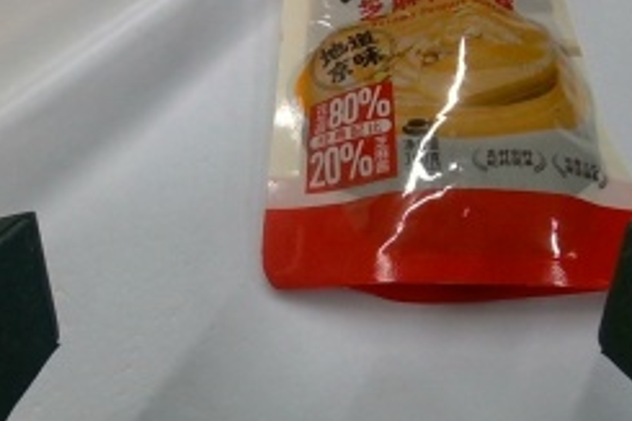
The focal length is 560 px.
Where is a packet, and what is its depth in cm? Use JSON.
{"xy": [455, 195], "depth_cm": 12.4}
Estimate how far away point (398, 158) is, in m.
0.130
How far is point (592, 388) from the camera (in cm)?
11.7
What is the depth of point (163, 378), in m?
0.124
